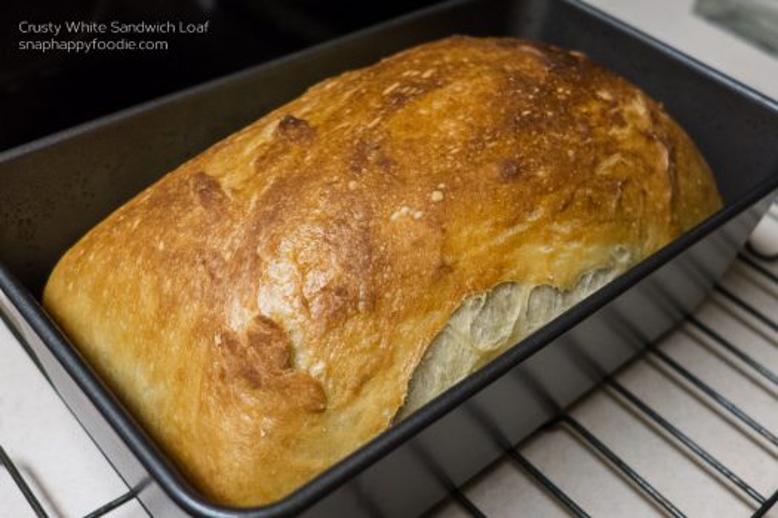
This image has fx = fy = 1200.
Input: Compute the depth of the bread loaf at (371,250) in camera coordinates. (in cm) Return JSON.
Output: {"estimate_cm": 34.2}
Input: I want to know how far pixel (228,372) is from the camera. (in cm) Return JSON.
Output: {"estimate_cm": 32.7}
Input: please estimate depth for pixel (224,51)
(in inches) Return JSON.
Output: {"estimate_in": 17.6}
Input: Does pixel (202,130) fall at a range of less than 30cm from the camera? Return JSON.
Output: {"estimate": false}
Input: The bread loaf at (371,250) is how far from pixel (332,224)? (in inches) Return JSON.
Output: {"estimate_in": 0.5}
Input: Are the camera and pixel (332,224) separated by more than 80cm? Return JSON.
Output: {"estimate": false}
